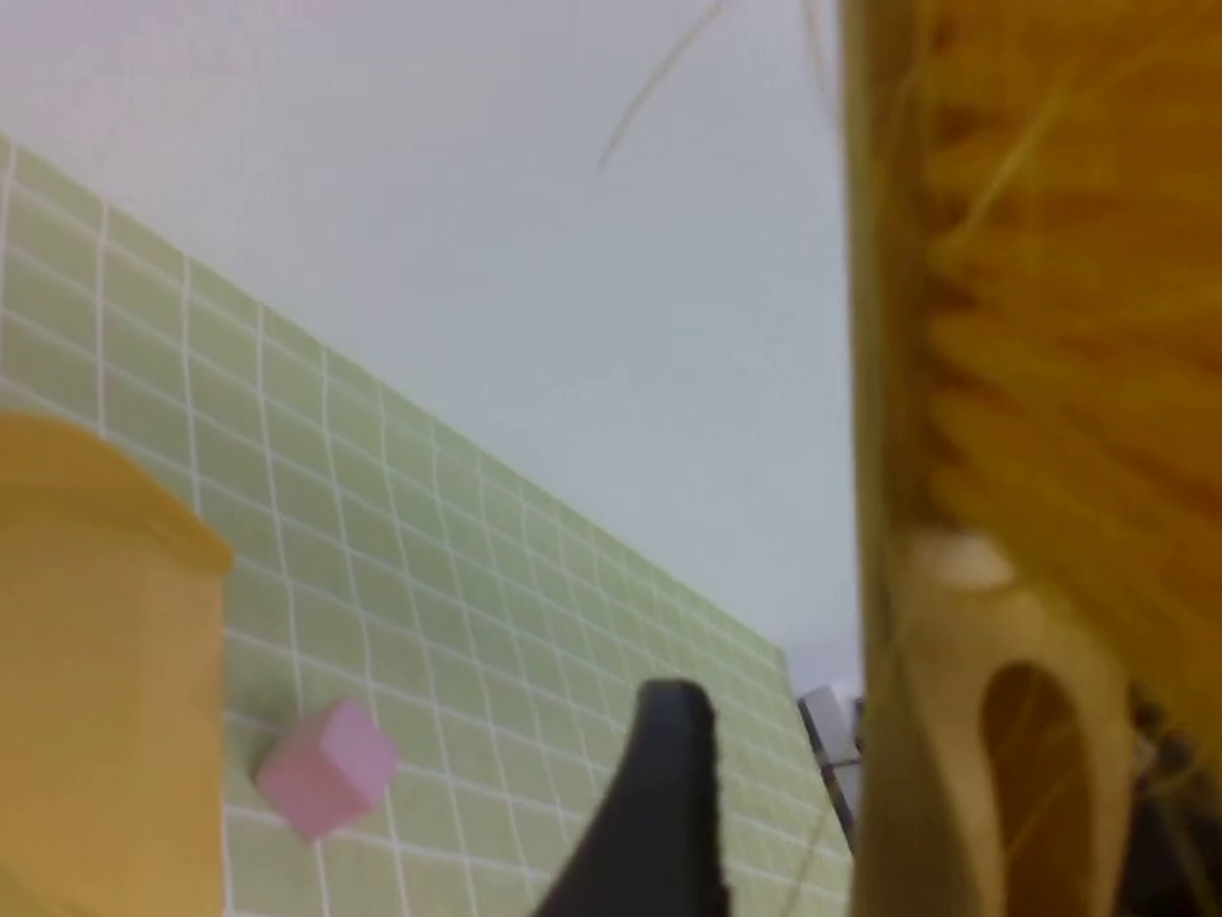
Could a parallel gripper set to 120 millimetres close around the pink cube at (325, 768)? yes
Is the green grid mat at (440, 554) or the yellow dustpan at (96, 669) the nearer one? Use a full sentence. Between the green grid mat at (440, 554) and the yellow dustpan at (96, 669), the lens is nearest to the yellow dustpan.
What distance is the pink cube at (325, 768) from the camera at, in millimetres? Use a full sentence. The distance between the lens and the pink cube at (325, 768) is 439 millimetres.
